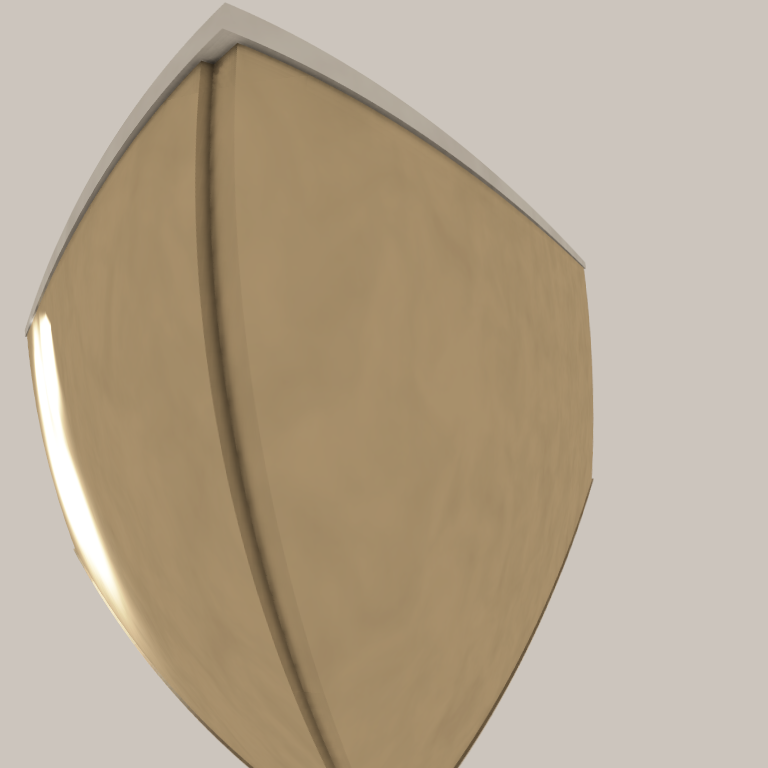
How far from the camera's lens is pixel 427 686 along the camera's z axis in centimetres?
104.7

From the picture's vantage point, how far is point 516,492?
1.70m

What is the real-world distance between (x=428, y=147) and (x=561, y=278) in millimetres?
2121

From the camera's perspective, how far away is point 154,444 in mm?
825

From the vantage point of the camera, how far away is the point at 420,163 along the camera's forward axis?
103.3cm

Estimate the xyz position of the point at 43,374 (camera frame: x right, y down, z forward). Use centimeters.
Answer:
(-268.3, -7.5, 231.8)

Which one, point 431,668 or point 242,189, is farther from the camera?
point 431,668

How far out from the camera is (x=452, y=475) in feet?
3.76

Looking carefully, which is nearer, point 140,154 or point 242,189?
point 242,189

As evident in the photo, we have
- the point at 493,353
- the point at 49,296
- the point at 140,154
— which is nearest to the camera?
the point at 140,154

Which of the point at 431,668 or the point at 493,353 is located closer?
the point at 431,668

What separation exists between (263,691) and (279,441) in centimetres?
76.7

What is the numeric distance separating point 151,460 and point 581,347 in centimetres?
375.9

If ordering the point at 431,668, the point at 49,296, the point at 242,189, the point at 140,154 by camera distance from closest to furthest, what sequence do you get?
the point at 242,189, the point at 140,154, the point at 431,668, the point at 49,296

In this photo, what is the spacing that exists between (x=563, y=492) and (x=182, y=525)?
2.74 meters

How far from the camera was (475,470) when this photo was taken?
129.0cm

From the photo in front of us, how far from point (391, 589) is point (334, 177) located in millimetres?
949

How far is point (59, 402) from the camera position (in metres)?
1.84

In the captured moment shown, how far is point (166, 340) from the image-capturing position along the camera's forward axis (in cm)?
69.3

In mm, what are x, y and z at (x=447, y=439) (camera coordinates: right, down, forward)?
(182, 159, 1118)

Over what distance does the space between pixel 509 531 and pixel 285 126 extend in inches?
66.91

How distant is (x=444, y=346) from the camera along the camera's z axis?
3.640ft

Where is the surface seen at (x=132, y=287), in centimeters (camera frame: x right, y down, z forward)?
(-58.9, -22.6, 78.2)
